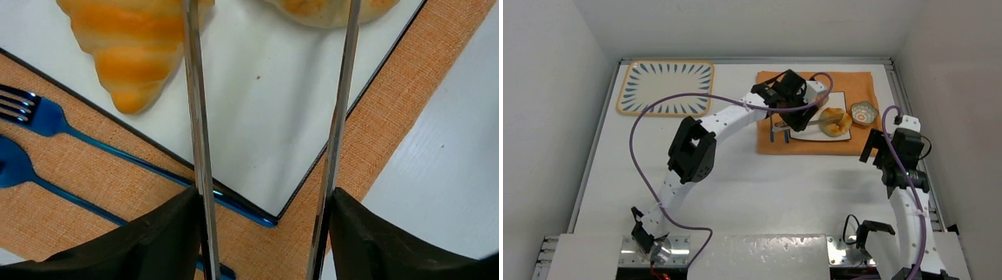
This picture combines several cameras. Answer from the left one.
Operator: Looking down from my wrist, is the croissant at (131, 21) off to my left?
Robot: Yes
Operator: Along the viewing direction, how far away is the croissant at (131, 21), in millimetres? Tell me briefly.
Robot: 174 millimeters.
